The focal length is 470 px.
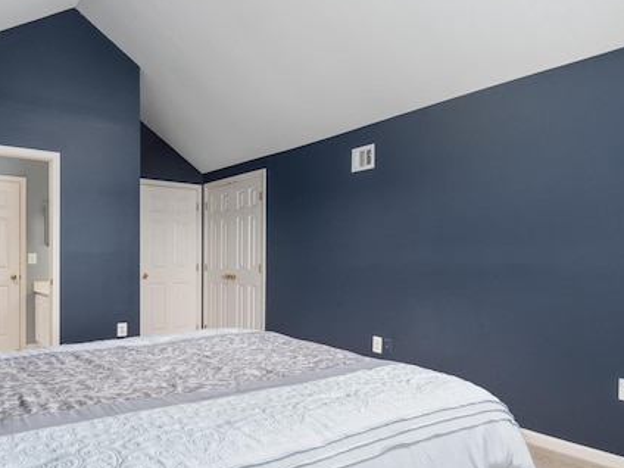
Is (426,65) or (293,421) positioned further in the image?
(426,65)

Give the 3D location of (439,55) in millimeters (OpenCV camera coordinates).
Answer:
(821, -1162, 3258)

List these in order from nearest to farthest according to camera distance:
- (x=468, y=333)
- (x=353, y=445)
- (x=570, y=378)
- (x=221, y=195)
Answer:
(x=353, y=445) < (x=570, y=378) < (x=468, y=333) < (x=221, y=195)

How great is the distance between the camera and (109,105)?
4.30 m

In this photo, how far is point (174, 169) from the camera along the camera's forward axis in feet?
18.6

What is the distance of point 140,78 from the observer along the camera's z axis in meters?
4.67

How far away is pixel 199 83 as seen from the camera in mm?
4509

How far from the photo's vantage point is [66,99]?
4.06m

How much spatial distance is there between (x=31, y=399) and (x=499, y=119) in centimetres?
309

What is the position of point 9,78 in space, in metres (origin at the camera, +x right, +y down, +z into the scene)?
(-2.47, -1.26, 3.78)

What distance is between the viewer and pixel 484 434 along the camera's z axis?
4.34 feet

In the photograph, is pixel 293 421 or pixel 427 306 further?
pixel 427 306

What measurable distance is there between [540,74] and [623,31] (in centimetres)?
47

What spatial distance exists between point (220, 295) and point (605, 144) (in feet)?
13.4

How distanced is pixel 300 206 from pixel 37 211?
9.73ft

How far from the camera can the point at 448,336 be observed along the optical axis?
3.47m

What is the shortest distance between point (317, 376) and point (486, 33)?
2.41 meters

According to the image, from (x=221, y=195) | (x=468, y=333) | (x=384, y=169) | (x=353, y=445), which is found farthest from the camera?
(x=221, y=195)

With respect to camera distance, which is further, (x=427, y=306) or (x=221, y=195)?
(x=221, y=195)

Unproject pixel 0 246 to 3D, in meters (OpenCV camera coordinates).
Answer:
(-3.29, 0.13, 4.78)

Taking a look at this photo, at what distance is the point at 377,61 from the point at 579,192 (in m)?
1.59

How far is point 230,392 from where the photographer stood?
1.39 meters

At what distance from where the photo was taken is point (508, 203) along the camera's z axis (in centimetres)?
319
